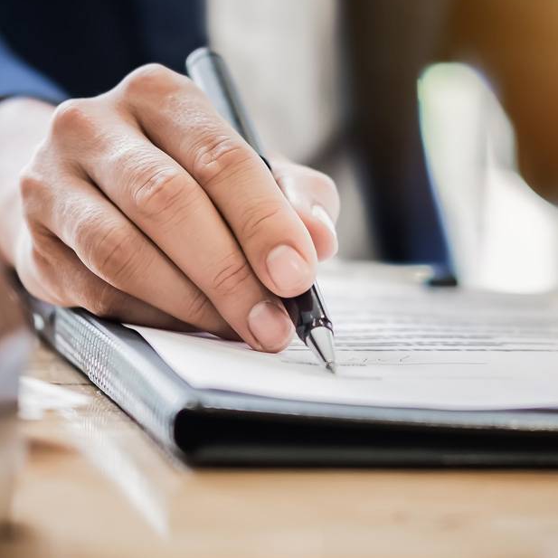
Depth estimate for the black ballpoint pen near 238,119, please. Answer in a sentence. It's 0.383 m away.
